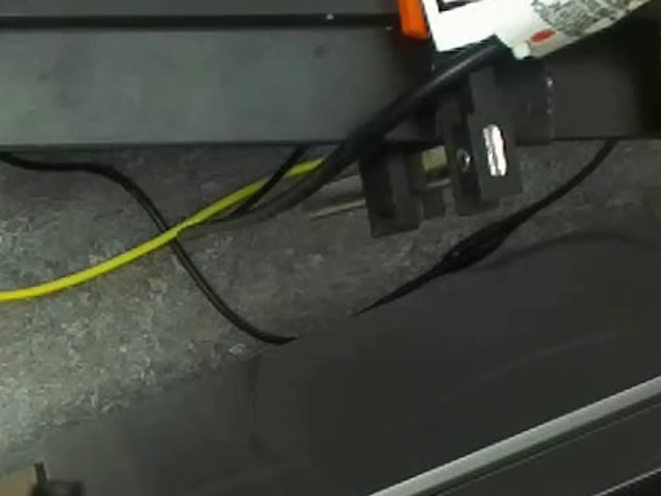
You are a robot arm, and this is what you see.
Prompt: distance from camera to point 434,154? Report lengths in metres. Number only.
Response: 0.503

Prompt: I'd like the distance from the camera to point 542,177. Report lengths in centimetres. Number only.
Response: 136.8

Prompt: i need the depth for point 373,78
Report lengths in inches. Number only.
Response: 18.8

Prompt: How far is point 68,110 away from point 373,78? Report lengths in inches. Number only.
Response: 4.9

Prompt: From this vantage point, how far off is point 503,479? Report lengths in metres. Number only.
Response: 0.488

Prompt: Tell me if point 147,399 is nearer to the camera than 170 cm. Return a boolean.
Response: true

